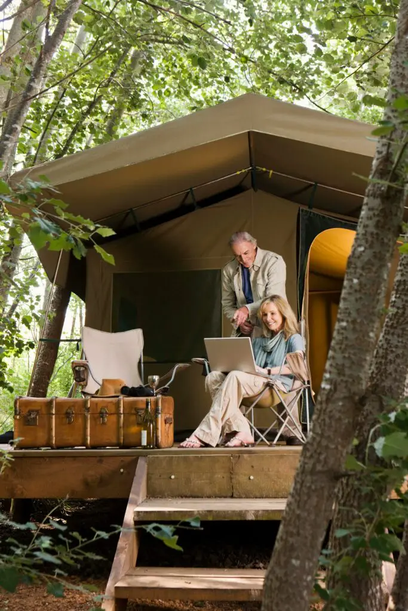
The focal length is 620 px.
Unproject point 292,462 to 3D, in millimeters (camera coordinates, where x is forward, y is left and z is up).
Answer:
(3100, -440, -781)

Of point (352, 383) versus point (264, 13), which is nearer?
point (352, 383)

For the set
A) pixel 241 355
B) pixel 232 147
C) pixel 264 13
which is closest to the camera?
pixel 241 355

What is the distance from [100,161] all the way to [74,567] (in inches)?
92.8

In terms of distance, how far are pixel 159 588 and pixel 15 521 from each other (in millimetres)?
2361

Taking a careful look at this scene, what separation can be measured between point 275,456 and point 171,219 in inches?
113

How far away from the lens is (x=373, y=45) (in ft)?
18.8

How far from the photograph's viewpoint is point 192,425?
16.8 feet

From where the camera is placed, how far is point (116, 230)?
5.33 meters

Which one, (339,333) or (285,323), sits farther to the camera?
(285,323)

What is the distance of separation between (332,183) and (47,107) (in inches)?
149

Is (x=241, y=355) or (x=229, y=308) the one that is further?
(x=229, y=308)

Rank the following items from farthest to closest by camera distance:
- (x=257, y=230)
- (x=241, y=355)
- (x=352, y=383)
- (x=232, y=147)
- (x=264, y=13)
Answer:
1. (x=264, y=13)
2. (x=257, y=230)
3. (x=232, y=147)
4. (x=241, y=355)
5. (x=352, y=383)

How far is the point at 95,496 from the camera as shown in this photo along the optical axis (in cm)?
312

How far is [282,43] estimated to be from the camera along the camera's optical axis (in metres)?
6.52

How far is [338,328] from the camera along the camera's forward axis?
1.45 meters

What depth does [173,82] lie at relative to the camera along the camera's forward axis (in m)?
10.5

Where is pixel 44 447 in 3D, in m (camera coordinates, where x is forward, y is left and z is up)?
(3.45, 0.88, -0.79)

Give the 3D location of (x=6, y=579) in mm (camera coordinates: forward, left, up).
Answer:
(1387, 439, -612)

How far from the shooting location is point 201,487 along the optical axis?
3.10 meters

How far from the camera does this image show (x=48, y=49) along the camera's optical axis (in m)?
4.12

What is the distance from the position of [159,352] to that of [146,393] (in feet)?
5.41

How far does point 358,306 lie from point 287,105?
2.72 meters
